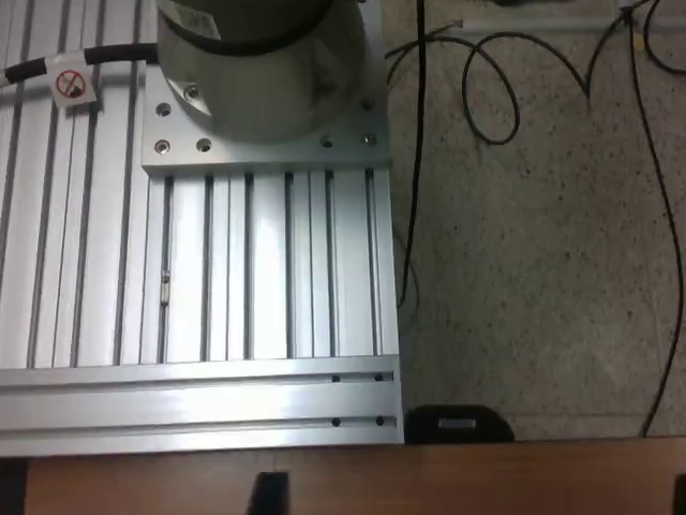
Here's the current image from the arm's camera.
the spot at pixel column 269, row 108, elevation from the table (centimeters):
6.0
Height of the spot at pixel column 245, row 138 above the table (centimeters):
2.7
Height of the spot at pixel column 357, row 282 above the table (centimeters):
0.0
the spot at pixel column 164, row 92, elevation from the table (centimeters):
2.4
